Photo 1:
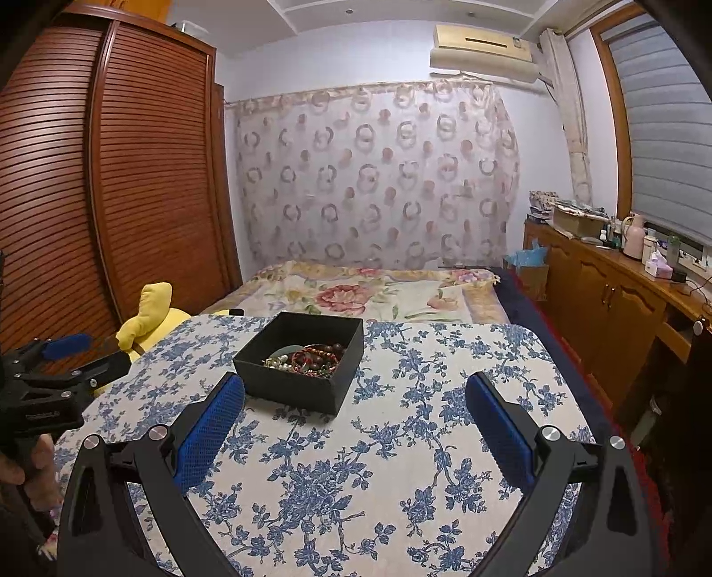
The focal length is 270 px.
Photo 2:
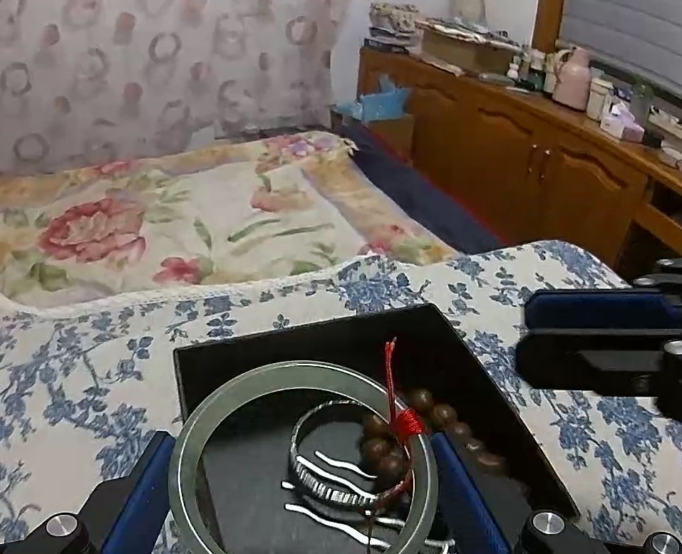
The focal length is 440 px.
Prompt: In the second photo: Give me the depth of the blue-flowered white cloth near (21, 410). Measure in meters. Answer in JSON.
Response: {"result_m": 0.195}

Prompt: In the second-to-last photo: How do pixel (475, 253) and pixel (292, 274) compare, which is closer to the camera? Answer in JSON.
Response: {"result": "pixel (292, 274)"}

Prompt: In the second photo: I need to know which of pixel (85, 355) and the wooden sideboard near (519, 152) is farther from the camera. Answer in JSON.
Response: {"result": "wooden sideboard near (519, 152)"}

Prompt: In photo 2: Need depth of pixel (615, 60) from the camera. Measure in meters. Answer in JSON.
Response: {"result_m": 1.386}

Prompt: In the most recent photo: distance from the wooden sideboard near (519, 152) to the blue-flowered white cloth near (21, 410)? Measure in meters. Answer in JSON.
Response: {"result_m": 1.579}

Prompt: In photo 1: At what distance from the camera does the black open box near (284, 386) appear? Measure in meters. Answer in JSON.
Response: {"result_m": 0.288}

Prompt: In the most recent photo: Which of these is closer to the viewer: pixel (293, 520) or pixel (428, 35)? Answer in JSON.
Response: {"result": "pixel (293, 520)"}

